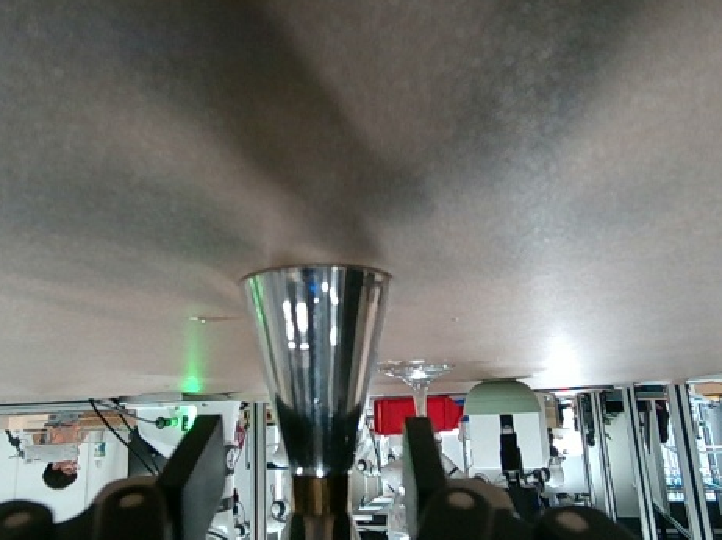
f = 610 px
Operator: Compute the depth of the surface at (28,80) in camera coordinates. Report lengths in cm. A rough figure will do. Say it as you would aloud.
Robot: six centimetres
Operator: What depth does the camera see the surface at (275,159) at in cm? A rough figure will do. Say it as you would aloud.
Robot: eight centimetres
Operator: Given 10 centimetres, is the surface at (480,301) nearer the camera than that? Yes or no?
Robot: no
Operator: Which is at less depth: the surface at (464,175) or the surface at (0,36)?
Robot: the surface at (0,36)
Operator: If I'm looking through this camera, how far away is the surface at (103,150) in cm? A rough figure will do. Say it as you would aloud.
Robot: eight centimetres
